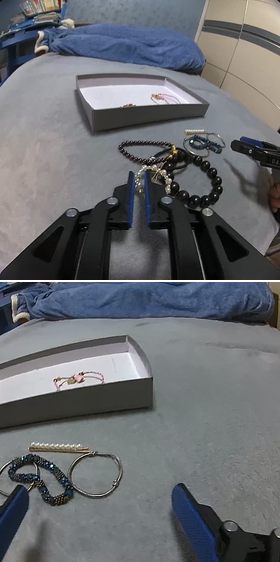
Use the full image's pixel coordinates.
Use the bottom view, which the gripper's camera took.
From the viewpoint of this photo, the surface at (x=189, y=440) is 18.4 cm away.
Seen from the camera, of the blue blanket at (x=151, y=288) and the grey box at (x=50, y=415) the further one is the blue blanket.
The z-distance from the camera to the pearl hair clip at (x=57, y=446) is 17.8 cm.
From where the picture was taken, the surface at (x=26, y=287) is about 100.8 cm away.
Between the surface at (x=83, y=520) and the surface at (x=162, y=475), the nearer to the camera turns out to be the surface at (x=83, y=520).
